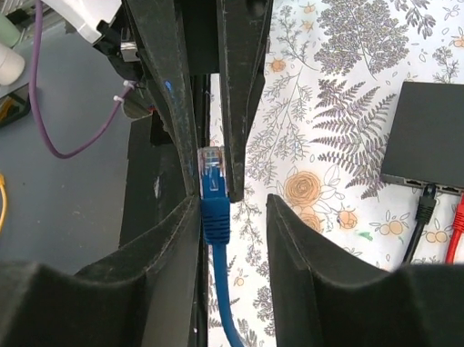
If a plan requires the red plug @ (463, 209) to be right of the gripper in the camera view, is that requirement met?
yes
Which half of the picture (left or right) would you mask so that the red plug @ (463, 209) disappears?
right
